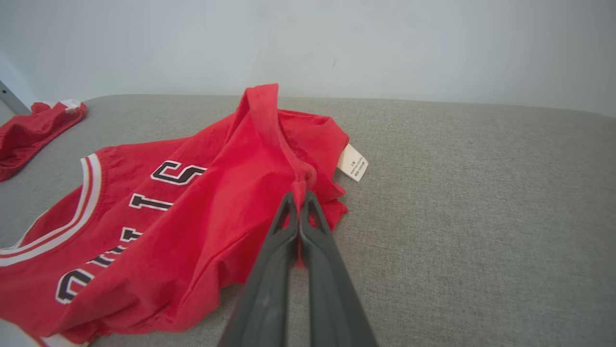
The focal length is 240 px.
Can you confirm whether the white label is wider than 7 centimetres? Yes or no?
Answer:
no
Across the image, toward the garment at pixel <202, 217>, which way does the white label need to go? Left or right?
Answer:
left
What vertical direction in the picture is the white label from the garment at pixel <202, 217>, up or down?
Answer:
up
